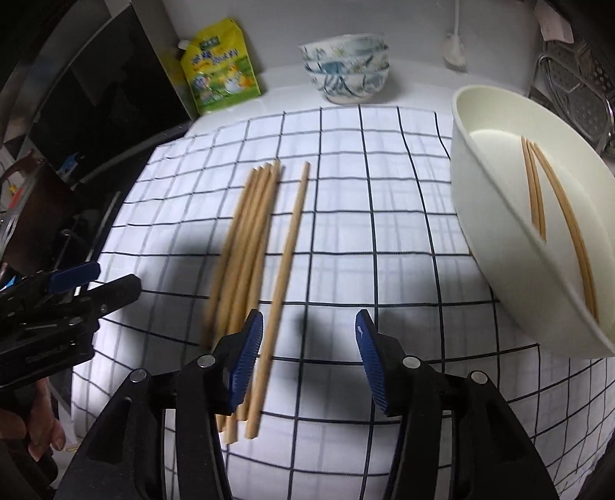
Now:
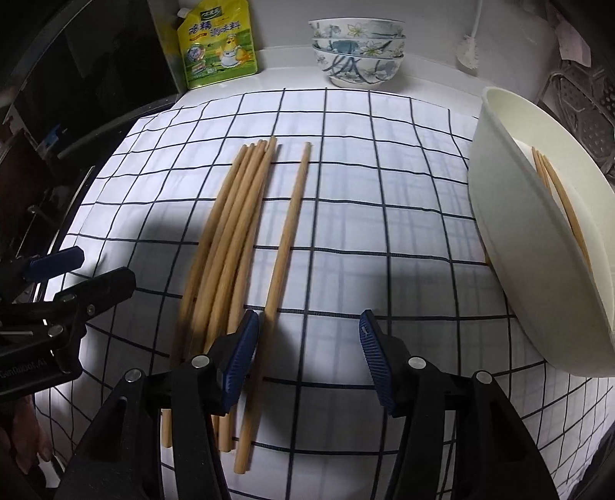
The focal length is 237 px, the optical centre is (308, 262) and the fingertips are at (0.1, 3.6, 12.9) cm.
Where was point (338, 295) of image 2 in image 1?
[333, 289]
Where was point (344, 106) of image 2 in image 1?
[337, 124]
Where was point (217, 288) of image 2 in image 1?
[236, 289]
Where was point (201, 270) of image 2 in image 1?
[223, 276]
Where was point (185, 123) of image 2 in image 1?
[200, 151]
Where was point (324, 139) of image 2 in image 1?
[321, 157]
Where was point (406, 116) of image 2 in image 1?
[394, 125]
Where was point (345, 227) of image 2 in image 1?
[339, 232]
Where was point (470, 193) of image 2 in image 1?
[452, 191]
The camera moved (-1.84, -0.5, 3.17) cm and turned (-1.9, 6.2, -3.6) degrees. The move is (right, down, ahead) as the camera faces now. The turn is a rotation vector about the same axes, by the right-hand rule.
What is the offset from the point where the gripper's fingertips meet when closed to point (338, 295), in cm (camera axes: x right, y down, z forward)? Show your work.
In image 1: (333, 289)
Lens distortion: small
Corrected for the turn = (333, 289) rotated by (1.9, -6.2, 3.6) degrees = (306, 282)
Disparity in x = 306 - 338 = -32 px
Pixels from centre = 306 - 308 = -2 px
Depth = (focal length * move right - pixels from centre * move ahead) / disparity = (237 * (-1.84) - (-2) * 3.17) / (-32) = (-436.08 - (-6.34)) / (-32) = -429.74 / (-32) = 13.4 cm
Right of the camera = (x - centre x) * depth / focal length = (338 - 308) * 13.4 / 237 = 1.7 cm
Down from the camera = (y - centre y) * depth / focal length = (295 - 262) * 13.4 / 237 = 1.9 cm
From the fingertips = (right, down, depth) - fingertips = (1.7, 1.9, 13.4) - (0.1, 3.6, 12.9) = (1.6, -1.7, 0.5) cm
Would closing now pinch that exact spot? maybe
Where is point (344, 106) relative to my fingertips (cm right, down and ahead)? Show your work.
In image 1: (337, 124)
Lens distortion: significant, but it mostly cancels in the depth
Corrected for the turn = (337, 124) rotated by (1.9, -6.2, 3.6) degrees = (320, 116)
Disparity in x = 320 - 344 = -24 px
Pixels from centre = 320 - 308 = 12 px
Depth = (focal length * move right - pixels from centre * move ahead) / disparity = (237 * (-1.84) - 12 * 3.17) / (-24) = (-436.08 - 38.04) / (-24) = -474.12 / (-24) = 19.8 cm
Right of the camera ~ 3.6 cm
Down from the camera ~ -15.6 cm
From the fingertips = (right, down, depth) - fingertips = (3.6, -15.6, 19.8) - (0.1, 3.6, 12.9) = (3.5, -19.2, 6.9) cm
Would closing now pinch that exact spot? no
